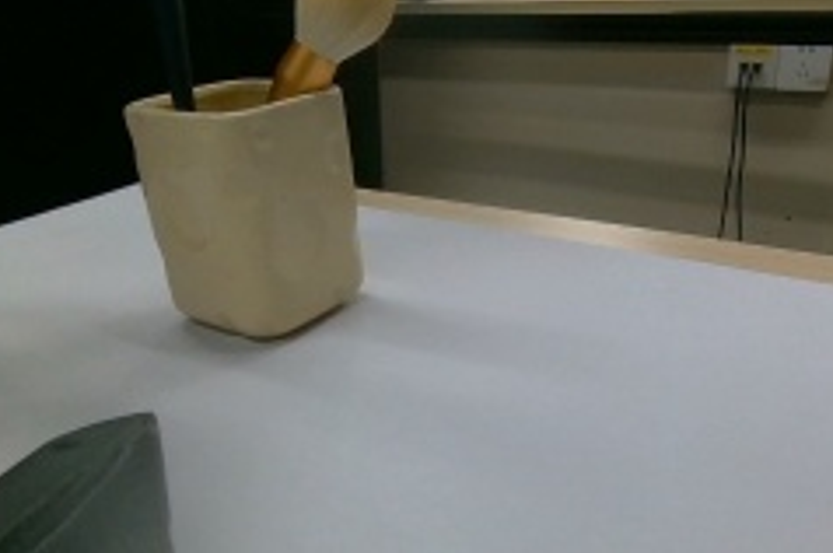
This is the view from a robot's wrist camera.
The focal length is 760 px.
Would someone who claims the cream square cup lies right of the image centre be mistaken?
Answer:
Yes
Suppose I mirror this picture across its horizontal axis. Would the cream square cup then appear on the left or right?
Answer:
Left
